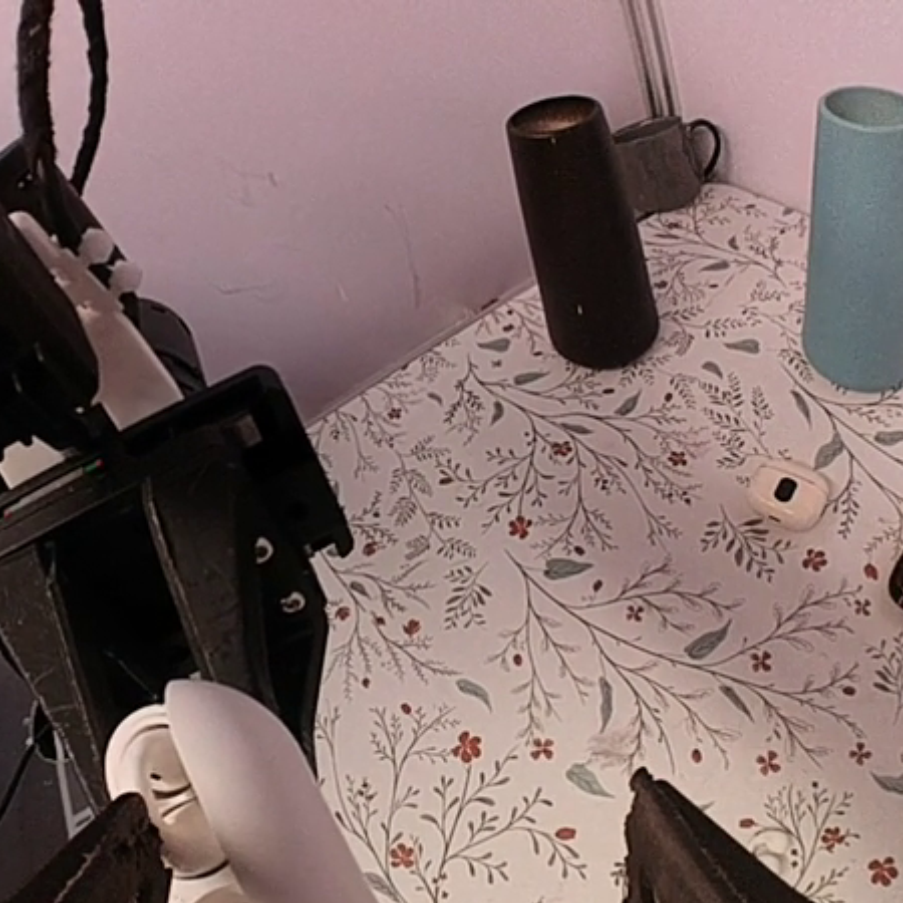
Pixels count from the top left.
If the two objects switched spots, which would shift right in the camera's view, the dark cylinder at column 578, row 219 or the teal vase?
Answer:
The dark cylinder.
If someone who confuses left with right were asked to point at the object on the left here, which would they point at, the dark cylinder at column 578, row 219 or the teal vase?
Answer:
The teal vase.
